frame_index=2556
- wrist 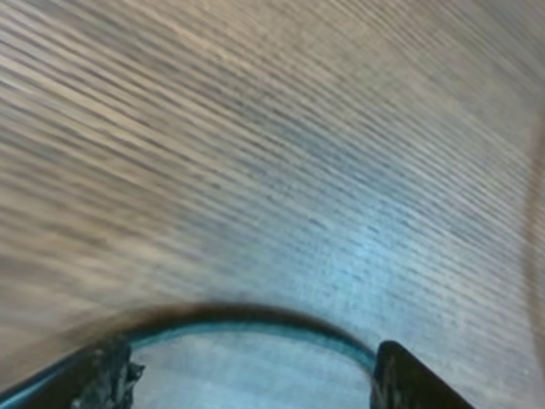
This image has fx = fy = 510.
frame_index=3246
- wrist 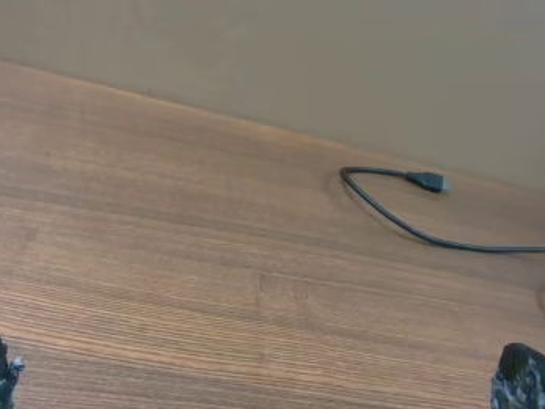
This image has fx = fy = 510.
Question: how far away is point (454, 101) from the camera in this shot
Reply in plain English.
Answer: Around 25.1 inches.

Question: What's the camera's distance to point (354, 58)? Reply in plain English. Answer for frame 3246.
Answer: 23.6 inches from the camera.

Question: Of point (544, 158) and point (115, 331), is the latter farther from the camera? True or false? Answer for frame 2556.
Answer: false

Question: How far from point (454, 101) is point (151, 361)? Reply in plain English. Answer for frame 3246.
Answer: Approximately 19.8 inches.

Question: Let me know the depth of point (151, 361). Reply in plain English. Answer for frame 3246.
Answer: Somewhere near 11.8 inches.

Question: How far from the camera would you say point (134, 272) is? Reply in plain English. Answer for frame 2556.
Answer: Approximately 4.9 inches.

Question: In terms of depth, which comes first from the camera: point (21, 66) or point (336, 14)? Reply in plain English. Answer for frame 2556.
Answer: Point (21, 66).

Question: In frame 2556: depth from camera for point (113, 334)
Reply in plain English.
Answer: Depth: 5.0 inches.

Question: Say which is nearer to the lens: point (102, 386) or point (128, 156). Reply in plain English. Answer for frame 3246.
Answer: Point (102, 386).

